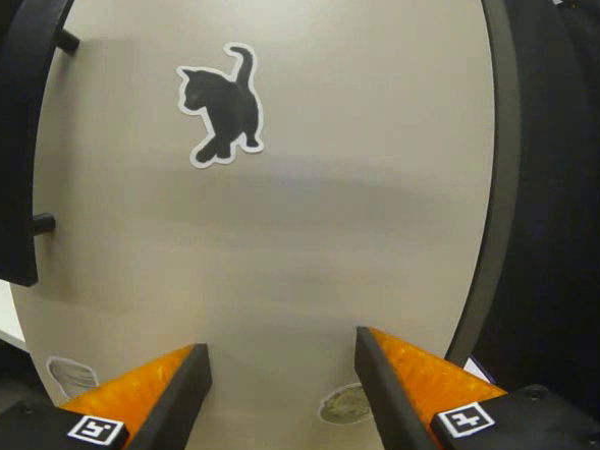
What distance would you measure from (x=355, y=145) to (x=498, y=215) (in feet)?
0.287

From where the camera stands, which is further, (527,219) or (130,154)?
(527,219)

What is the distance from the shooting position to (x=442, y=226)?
0.477 feet

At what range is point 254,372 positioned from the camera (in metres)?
0.157

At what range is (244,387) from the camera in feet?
0.522

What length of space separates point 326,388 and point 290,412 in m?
0.031

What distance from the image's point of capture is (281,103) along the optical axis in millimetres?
128

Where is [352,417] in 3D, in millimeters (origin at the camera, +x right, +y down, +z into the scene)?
(36, 139, 170)

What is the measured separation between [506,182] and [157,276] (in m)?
0.183

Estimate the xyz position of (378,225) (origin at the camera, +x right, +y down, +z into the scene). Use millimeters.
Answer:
(35, 1, 143)

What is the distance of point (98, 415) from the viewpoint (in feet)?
0.232

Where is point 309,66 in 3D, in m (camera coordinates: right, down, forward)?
(0.005, -0.078, 0.126)

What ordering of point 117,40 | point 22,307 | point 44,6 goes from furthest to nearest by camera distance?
1. point 22,307
2. point 117,40
3. point 44,6

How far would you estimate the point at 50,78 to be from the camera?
0.114 m

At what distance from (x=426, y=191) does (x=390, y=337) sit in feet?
0.254

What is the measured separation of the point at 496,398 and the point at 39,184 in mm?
217

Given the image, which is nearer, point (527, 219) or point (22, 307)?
point (22, 307)

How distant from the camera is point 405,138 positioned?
135 mm

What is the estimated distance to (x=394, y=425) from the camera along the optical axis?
0.267 feet

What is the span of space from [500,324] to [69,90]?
0.351 m

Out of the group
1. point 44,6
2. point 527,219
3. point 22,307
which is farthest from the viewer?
point 527,219

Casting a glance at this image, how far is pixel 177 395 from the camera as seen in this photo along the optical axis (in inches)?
3.79

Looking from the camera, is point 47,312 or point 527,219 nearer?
point 47,312
